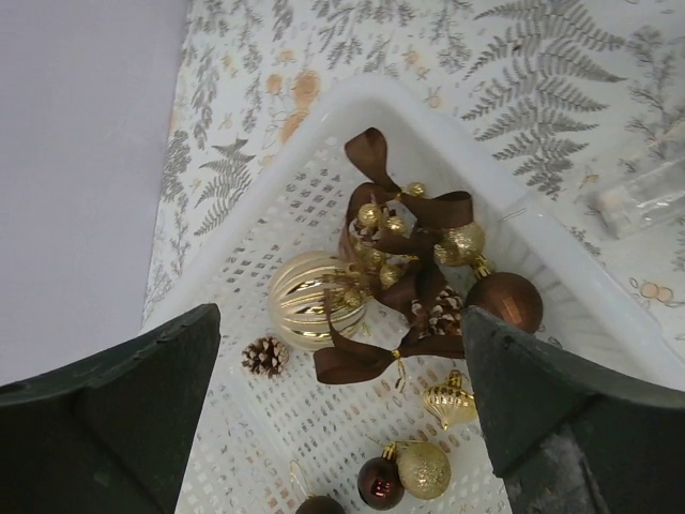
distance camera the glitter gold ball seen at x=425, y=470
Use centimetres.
About 29.4 cm.

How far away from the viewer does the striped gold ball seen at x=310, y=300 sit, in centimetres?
About 28.8 cm.

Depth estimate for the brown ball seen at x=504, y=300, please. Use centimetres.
About 25.5 cm.

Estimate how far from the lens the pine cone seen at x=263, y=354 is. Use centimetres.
About 36.3 cm.

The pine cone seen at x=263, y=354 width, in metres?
About 0.038 m.

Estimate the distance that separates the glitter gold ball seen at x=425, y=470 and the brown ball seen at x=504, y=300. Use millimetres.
About 137 mm.

